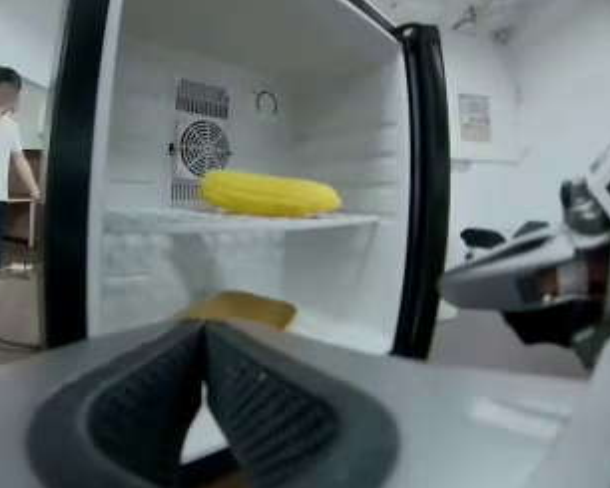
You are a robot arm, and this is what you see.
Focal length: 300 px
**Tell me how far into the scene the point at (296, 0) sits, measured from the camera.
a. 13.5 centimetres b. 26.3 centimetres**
b. 26.3 centimetres

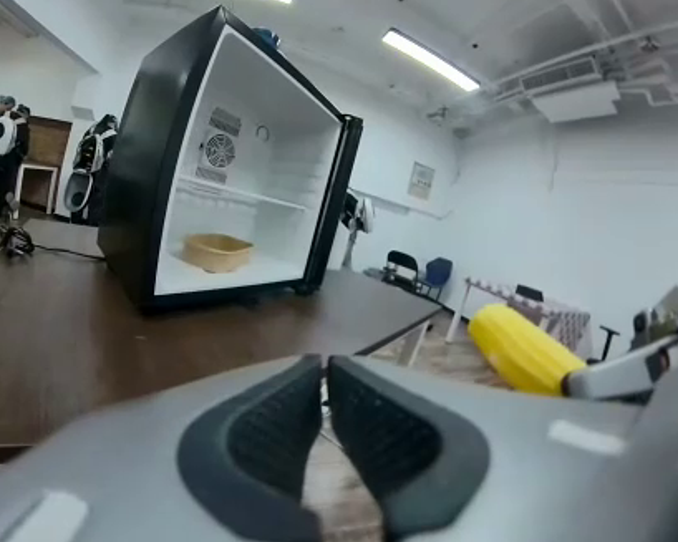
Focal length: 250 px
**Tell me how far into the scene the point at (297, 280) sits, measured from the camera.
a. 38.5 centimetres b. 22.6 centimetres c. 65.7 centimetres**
c. 65.7 centimetres

